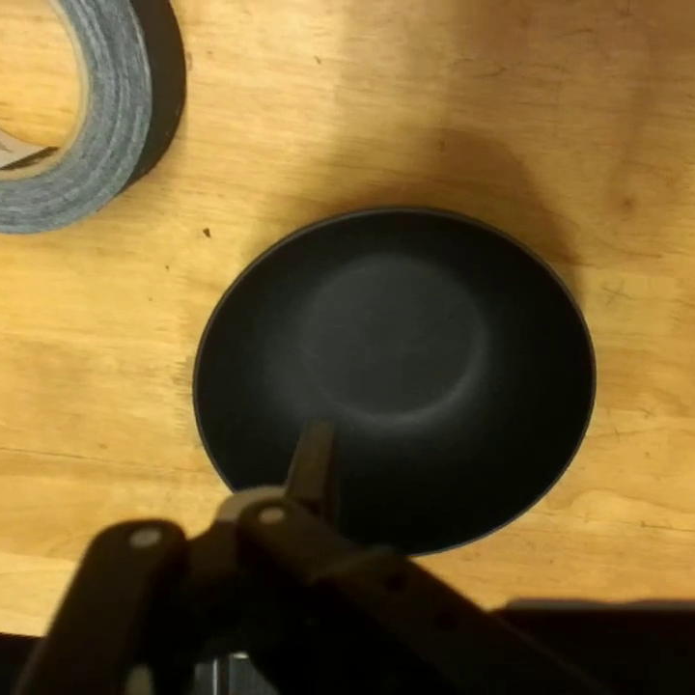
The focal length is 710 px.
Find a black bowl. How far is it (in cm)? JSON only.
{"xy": [398, 329], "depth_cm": 35.7}
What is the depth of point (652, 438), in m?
0.39
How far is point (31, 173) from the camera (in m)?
0.28
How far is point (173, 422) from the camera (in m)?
0.39
